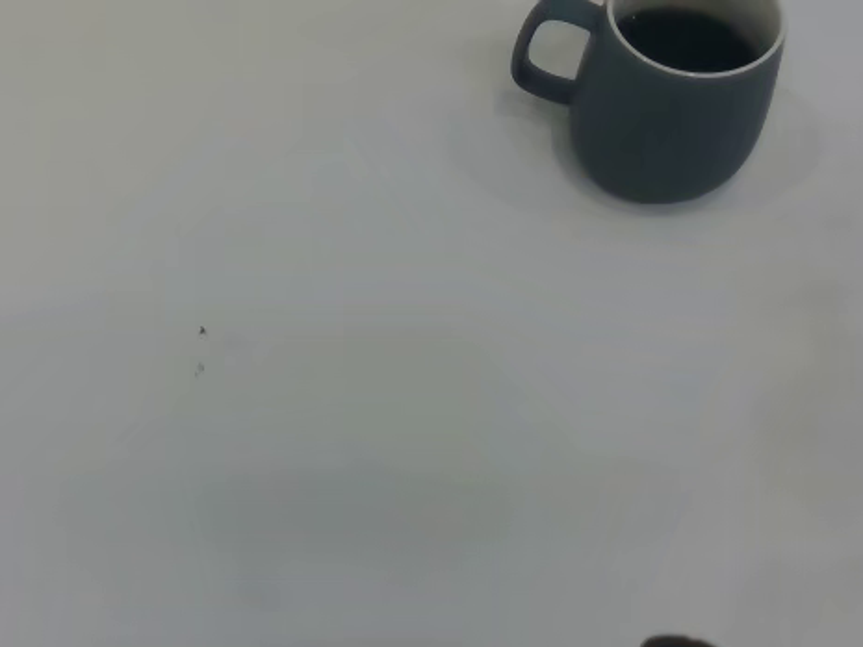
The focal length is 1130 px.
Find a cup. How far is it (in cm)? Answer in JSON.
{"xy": [667, 97], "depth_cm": 51.6}
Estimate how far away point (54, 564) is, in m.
0.502
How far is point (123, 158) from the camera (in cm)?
59.9
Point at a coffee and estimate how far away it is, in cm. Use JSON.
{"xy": [680, 38], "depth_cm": 56.5}
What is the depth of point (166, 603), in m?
0.493
